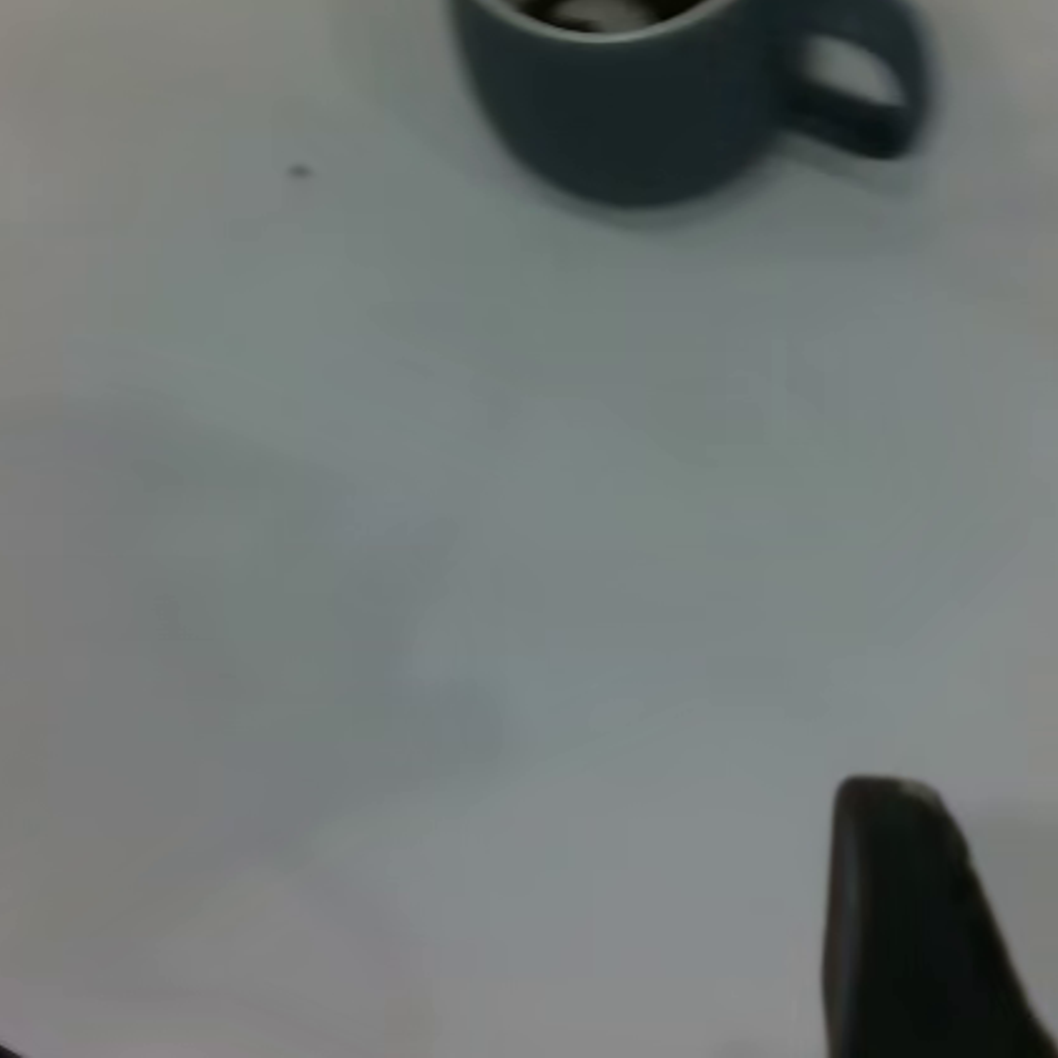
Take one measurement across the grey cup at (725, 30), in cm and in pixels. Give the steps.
Physical size ≈ 11.1 cm
Edges: (453, 30), (921, 30)
Size in the image = 921 - 453 = 468 px
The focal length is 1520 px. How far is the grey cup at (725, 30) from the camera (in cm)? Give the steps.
Distance from the camera = focal length · physical size / size in the image = 1520 · 11.1 / 468 = 36.1 cm
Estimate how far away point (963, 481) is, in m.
0.39
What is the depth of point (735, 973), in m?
0.37
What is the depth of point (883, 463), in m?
0.39
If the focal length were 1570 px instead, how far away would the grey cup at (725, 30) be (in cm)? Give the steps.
Distance from the camera = focal length · physical size / size in the image = 1570 · 11.1 / 468 = 37.2 cm
